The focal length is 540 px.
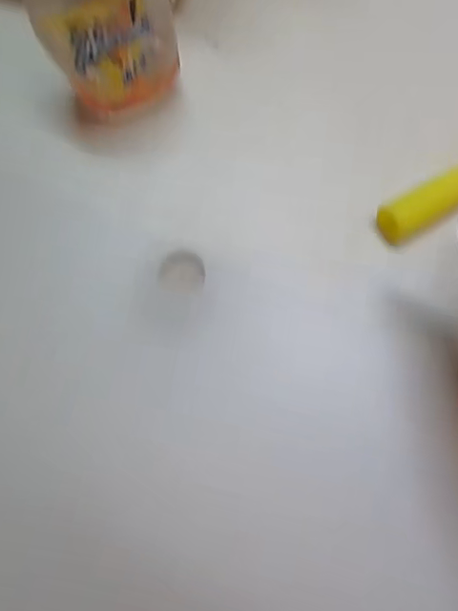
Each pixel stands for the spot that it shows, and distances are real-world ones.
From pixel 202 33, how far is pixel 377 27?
197 mm

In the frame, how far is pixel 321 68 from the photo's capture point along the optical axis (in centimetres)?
50.0

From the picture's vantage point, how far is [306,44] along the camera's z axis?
515mm

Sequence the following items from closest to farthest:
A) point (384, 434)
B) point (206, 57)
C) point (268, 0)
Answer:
point (384, 434)
point (206, 57)
point (268, 0)

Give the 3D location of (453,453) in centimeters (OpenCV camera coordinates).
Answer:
(15.2, 9.6, 39.5)

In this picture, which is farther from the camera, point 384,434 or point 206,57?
point 206,57

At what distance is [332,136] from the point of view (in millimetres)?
462

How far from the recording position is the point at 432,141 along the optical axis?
464mm

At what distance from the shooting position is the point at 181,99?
455 millimetres

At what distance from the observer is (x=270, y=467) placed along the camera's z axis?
441mm

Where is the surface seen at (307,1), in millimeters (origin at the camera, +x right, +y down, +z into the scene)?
(85, -326, 538)

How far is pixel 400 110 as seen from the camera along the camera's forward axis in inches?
19.06

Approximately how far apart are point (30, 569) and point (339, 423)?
317 millimetres

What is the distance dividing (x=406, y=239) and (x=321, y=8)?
29.4cm

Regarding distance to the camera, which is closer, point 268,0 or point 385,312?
point 385,312

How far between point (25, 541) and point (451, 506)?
1.194ft

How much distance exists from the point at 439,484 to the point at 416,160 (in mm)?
250

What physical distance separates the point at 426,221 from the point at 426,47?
0.242 m

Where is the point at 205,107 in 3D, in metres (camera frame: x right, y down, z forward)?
(-0.021, -0.176, 0.455)

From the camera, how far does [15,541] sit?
51.5 cm

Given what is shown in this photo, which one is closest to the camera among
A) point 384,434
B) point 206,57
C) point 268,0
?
point 384,434

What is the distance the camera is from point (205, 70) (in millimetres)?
464
